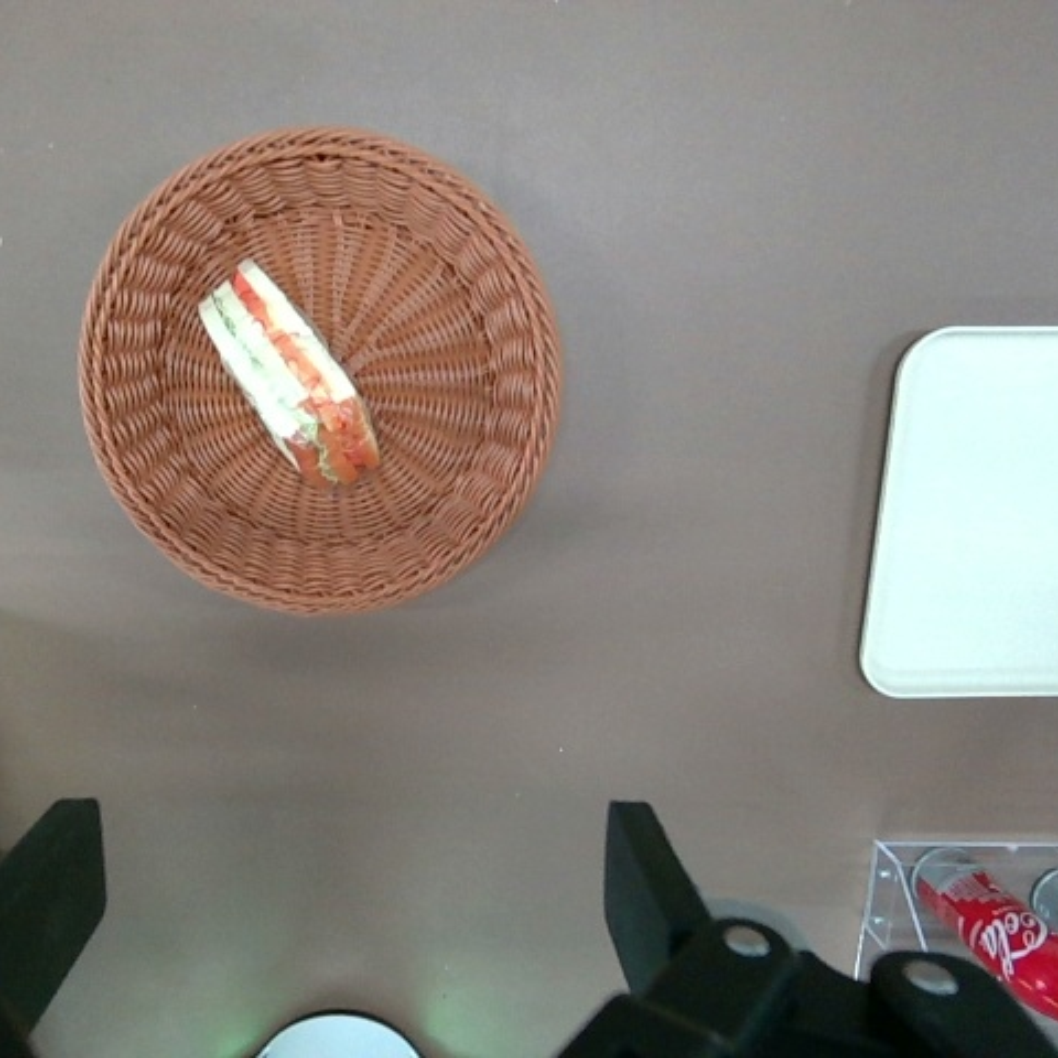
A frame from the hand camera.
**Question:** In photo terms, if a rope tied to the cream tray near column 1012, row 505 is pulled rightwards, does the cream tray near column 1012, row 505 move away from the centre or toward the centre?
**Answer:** Away from the centre

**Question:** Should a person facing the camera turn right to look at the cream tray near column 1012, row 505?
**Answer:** No

